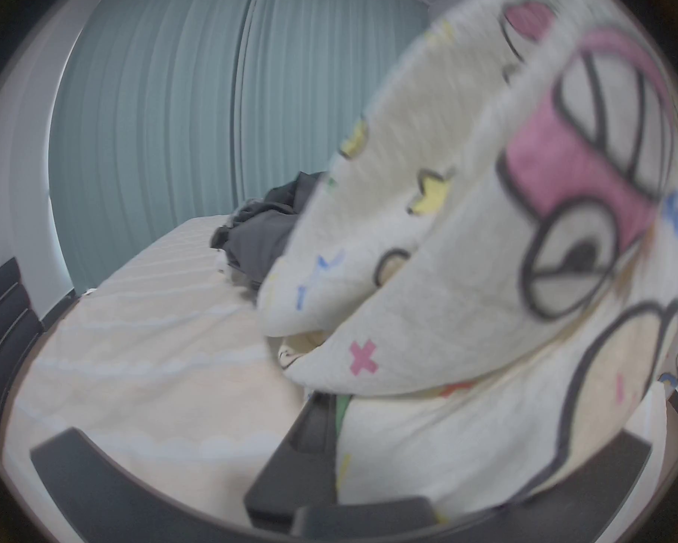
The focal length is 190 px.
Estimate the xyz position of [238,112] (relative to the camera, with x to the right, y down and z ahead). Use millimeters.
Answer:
(-636, -1010, 925)

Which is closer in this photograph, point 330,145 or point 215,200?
point 215,200

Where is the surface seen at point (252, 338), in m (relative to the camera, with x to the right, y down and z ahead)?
(-0.082, 0.063, 0.168)

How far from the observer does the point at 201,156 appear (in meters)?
0.952

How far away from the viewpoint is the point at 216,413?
98mm

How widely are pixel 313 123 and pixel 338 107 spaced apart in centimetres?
23.6

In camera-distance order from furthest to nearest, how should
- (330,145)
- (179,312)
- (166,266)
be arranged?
(330,145)
(166,266)
(179,312)

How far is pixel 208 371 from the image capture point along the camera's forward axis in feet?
0.420

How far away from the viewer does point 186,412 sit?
0.093 m

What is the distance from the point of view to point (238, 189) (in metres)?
1.131

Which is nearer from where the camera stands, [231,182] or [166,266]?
[166,266]

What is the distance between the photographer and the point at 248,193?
46.08 inches

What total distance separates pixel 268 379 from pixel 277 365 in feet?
0.048

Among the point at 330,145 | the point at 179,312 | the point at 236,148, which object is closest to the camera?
the point at 179,312

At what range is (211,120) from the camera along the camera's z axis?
2.899 ft

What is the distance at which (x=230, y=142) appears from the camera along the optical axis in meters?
0.991

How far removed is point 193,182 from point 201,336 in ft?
4.308

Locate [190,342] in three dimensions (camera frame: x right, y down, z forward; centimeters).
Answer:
(-14.5, 6.9, 15.3)

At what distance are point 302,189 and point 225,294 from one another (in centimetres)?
18.6

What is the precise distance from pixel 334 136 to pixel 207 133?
0.859 metres

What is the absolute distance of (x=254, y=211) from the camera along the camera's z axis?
210 mm

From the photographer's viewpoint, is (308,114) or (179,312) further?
(308,114)

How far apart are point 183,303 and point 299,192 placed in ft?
0.748
